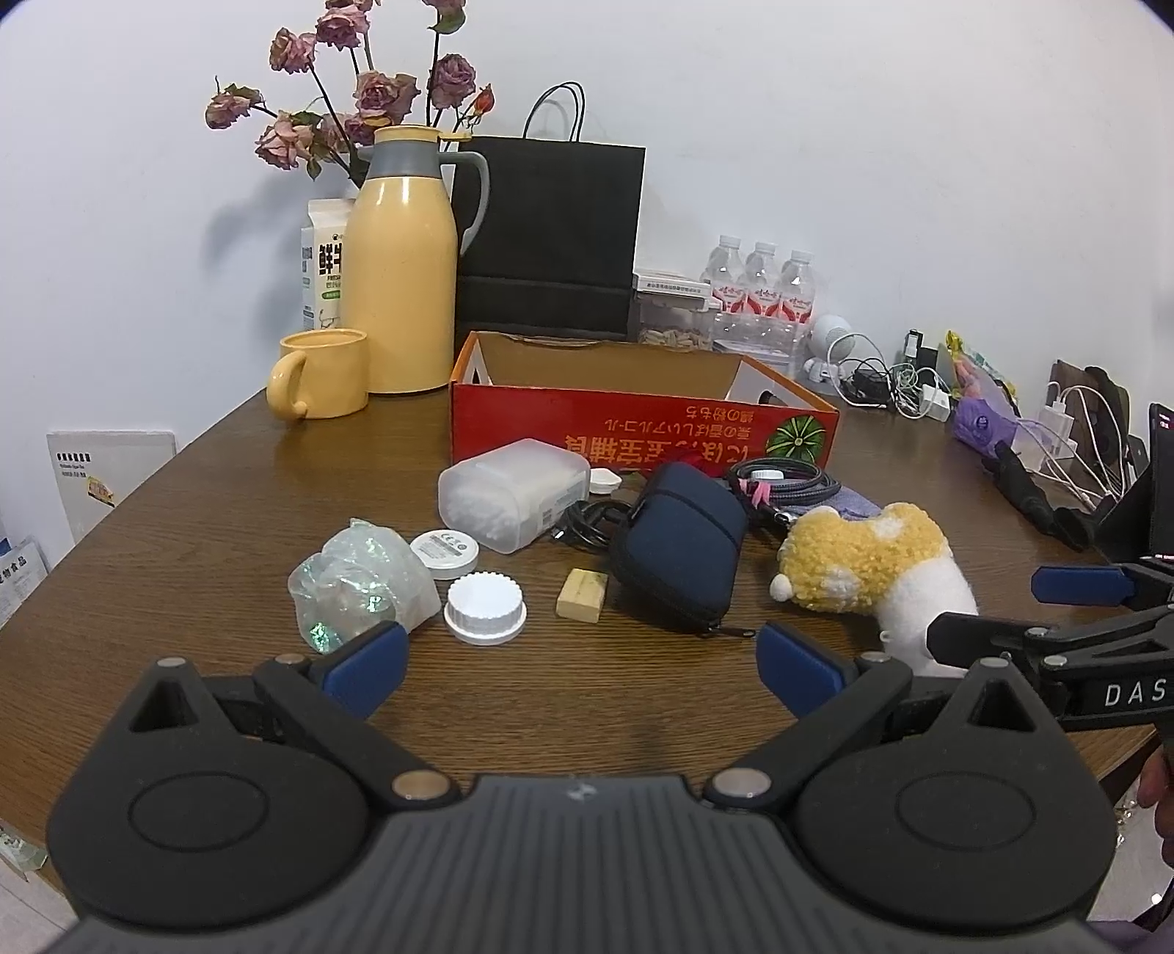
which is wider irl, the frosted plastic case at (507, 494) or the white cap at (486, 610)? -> the frosted plastic case
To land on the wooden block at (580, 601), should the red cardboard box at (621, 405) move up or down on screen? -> down
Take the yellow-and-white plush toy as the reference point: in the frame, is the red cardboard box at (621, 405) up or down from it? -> up
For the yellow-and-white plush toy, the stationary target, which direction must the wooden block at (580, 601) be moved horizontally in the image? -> right
